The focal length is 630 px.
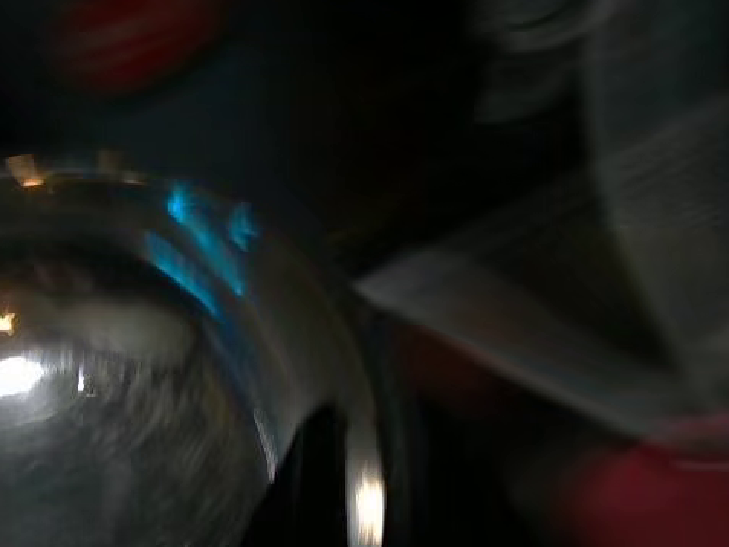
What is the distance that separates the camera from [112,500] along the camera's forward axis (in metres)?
0.121

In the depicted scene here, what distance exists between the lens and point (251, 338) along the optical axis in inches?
5.25

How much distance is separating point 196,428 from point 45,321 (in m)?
0.050

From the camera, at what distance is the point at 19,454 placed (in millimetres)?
128

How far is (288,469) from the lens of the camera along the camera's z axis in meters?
0.087

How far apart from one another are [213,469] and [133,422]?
22 millimetres

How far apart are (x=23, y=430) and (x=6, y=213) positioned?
55 millimetres

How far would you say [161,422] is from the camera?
132 mm

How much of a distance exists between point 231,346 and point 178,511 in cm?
3.7

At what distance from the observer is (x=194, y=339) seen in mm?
142

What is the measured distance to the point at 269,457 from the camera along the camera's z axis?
0.126 m

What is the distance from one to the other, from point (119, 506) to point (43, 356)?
45mm

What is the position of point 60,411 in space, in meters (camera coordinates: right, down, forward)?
(-0.069, 0.031, 0.134)

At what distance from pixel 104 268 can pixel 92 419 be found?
3.9 centimetres

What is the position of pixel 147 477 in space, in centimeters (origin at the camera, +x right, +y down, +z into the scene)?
(-4.5, 4.2, 12.4)

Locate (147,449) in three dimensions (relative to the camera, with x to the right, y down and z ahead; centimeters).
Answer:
(-4.6, 3.8, 12.8)

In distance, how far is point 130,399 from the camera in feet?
0.446

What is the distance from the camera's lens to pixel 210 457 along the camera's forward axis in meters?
0.127
